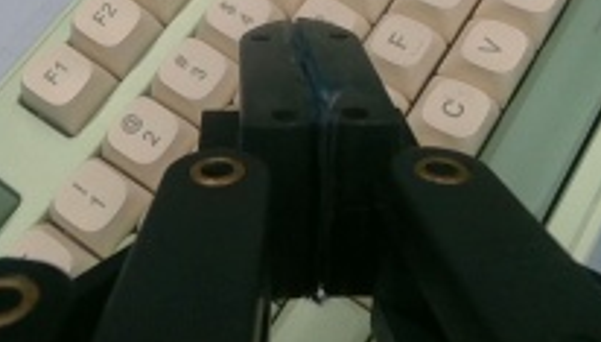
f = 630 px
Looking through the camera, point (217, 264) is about 6.4cm away.
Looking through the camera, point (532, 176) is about 13.9cm away.
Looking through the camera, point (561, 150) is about 14.1cm away.
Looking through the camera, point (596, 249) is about 16.0cm away.
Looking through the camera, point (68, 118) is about 14.8cm away.
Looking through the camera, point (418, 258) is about 7.3cm away.
